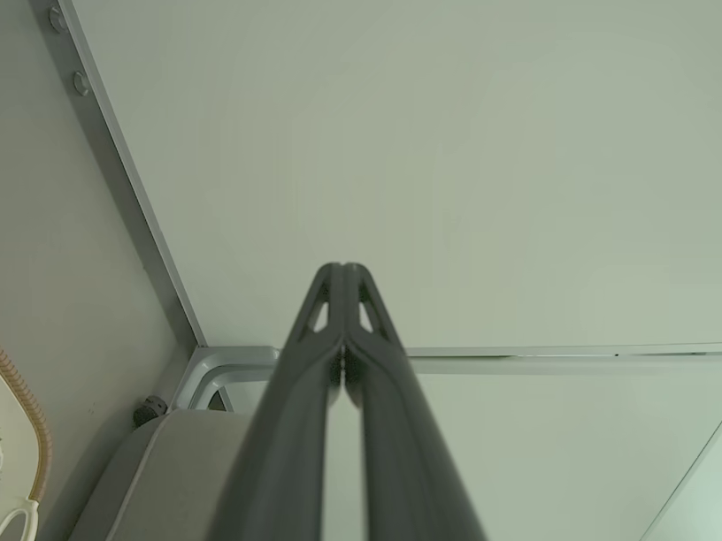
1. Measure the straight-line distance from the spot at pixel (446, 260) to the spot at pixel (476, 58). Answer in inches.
13.0 inches.
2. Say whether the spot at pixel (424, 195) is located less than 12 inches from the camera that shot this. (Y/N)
N.
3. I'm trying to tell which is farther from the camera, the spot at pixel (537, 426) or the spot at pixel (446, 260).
The spot at pixel (537, 426).
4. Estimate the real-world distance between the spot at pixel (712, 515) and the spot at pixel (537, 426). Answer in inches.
25.5 inches.
